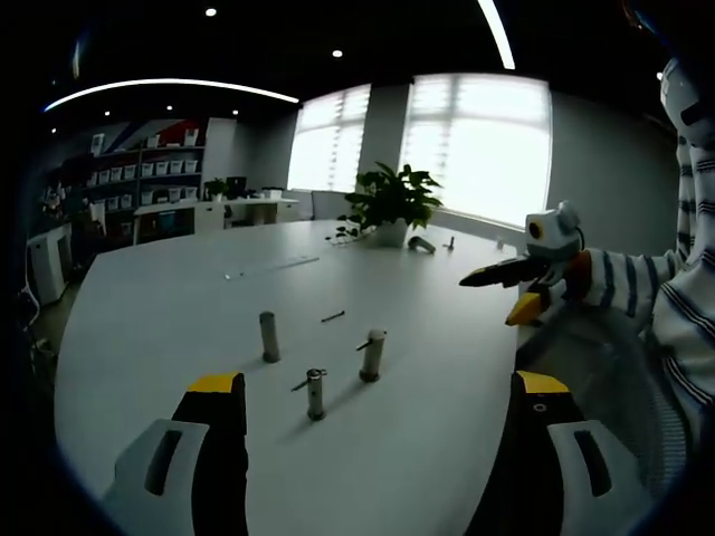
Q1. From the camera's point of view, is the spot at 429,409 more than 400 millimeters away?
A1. No.

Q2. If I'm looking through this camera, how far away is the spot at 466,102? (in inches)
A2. 82.7 inches.

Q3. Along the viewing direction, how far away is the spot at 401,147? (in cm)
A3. 269.7 centimeters.

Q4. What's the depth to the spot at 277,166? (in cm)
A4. 439.1 centimeters.

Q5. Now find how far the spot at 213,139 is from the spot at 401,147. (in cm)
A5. 444.9 centimeters.

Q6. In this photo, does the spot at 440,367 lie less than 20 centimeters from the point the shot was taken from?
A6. No.

